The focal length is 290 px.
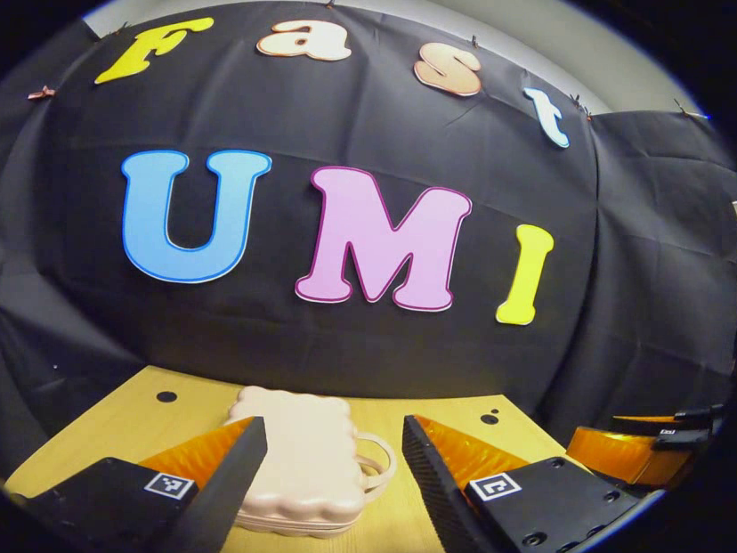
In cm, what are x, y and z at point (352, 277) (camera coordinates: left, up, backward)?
(3.0, -0.2, -55.6)

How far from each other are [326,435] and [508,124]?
825mm

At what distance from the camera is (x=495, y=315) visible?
68.1cm

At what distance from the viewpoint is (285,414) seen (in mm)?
338

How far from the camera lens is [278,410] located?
34.4cm

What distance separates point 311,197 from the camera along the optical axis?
0.496 m

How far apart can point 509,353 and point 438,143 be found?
0.662 meters

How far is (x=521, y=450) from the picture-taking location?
50.0 cm

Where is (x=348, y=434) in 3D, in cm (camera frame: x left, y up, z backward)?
(2.1, -23.5, -32.2)

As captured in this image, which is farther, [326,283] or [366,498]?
[326,283]

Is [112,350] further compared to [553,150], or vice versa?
[553,150]

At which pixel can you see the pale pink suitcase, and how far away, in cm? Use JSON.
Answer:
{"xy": [302, 464], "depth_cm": 23.9}

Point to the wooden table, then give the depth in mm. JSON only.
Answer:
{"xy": [123, 422], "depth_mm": 317}

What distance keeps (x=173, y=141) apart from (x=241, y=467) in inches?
23.19

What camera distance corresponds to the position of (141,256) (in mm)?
429

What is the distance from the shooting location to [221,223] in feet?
1.517

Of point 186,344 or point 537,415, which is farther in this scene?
point 537,415

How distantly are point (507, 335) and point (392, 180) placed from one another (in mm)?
553

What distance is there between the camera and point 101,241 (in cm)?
39.2
